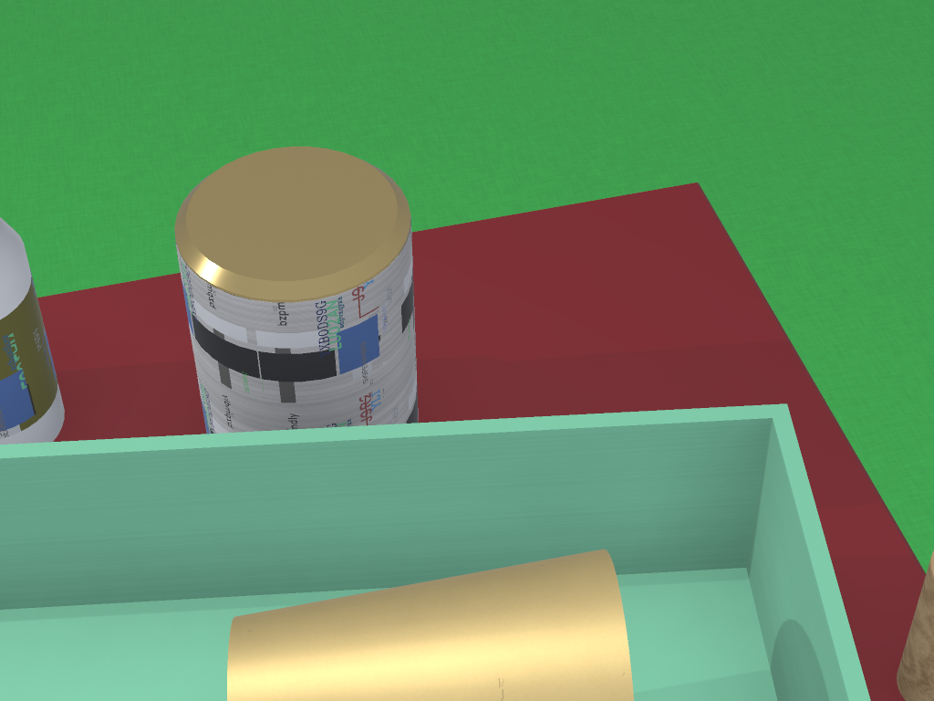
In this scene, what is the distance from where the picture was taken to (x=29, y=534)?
52.8cm

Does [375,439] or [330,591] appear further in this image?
[330,591]

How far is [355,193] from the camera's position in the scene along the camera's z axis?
0.536 metres

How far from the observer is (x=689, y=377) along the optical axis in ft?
2.075

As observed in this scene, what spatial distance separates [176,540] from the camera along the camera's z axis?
21.06 inches

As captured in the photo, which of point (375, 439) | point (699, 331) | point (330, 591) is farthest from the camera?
point (699, 331)

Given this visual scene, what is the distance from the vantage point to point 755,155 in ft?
7.325

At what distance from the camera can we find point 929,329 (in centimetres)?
199.3

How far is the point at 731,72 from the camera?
236.8 centimetres

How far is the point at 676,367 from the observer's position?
636mm

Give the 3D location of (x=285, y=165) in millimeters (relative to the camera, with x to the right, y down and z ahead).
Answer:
(-59, -59, 547)

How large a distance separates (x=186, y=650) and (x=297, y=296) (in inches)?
4.85

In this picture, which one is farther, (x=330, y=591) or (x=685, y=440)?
(x=330, y=591)

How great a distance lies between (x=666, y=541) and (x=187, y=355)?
202 mm

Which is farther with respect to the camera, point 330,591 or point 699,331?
point 699,331

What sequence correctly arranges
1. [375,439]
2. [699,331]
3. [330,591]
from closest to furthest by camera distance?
1. [375,439]
2. [330,591]
3. [699,331]

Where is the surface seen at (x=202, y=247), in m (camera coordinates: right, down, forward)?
(-0.081, -0.031, 0.518)

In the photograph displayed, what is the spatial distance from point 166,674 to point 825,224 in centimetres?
170.8

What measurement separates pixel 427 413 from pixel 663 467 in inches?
4.76

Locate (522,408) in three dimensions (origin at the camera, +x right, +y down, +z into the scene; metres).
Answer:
(0.020, 0.021, 0.621)

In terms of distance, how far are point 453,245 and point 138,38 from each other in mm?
1854

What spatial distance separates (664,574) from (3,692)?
0.215 m

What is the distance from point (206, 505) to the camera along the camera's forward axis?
20.64 inches
